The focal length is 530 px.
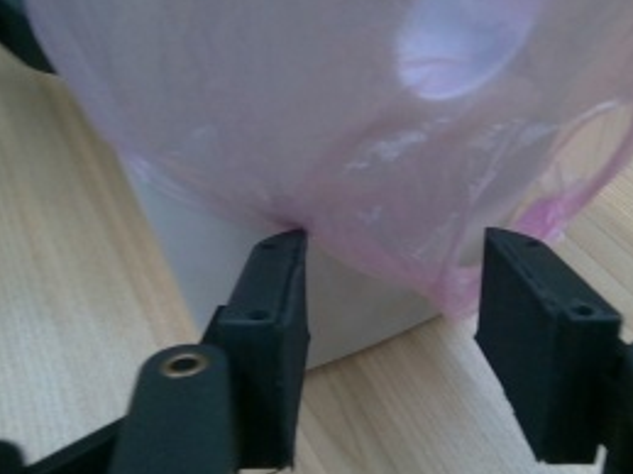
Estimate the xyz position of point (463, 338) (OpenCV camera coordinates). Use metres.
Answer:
(0.051, 0.035, 0.180)

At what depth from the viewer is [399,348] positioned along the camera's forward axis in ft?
0.583

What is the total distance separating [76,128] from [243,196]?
17.7 centimetres

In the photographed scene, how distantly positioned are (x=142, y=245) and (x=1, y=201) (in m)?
0.063

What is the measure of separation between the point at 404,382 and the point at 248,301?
10.8 cm

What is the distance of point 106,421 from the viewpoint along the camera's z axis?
16.3 centimetres

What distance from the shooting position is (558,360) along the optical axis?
2.79 inches

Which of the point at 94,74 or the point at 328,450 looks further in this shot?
the point at 328,450

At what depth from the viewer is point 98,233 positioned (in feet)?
0.683

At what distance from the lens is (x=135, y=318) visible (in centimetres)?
18.5

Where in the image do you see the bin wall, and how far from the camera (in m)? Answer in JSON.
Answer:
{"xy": [201, 250], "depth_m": 0.117}

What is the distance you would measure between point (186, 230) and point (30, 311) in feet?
0.354

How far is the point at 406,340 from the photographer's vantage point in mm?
179

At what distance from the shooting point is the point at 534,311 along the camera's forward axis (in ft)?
0.254

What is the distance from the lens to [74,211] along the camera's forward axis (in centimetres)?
21.5

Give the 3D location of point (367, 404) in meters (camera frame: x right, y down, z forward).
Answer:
(0.016, 0.053, 0.166)

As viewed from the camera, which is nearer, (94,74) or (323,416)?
(94,74)

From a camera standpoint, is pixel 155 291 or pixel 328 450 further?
pixel 155 291
